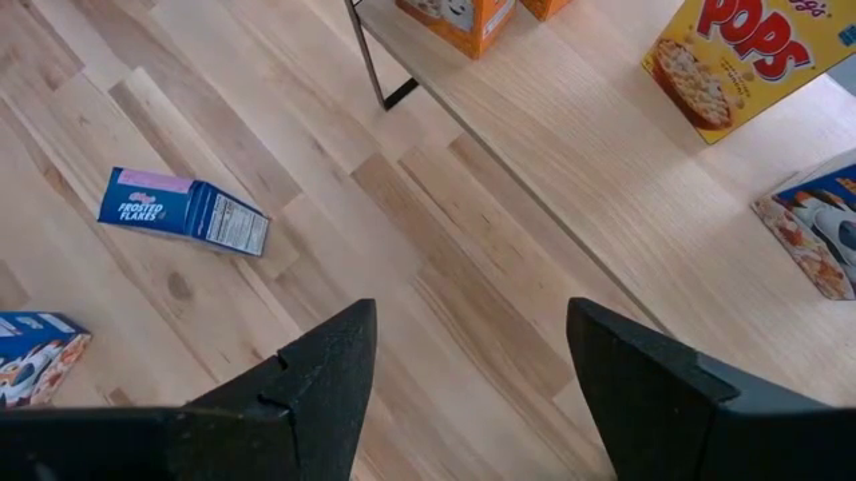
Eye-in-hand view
Operator: Lateral offset direction of the yellow cereal box near column 738, row 51 relative to the TCP: left or right?
Robot: Right, no doubt.
Operator: For alignment with the blue box near column 165, row 205, what lateral step should the arm take?
Robot: Approximately 8.0 inches to the left.
Operator: How far off is the orange box near column 468, row 20 from the hand's fingertips?
Robot: Around 8.6 inches to the orange box near column 468, row 20.
Operator: Estimate how much forward motion is left before the fingertips come level with the blue box near column 165, row 205.
Robot: 7.8 inches in the pointing direction.
Operator: Along the approach direction, how far is the yellow cereal box near column 738, row 51 past the fingertips?
Robot: I'd say 5.6 inches.
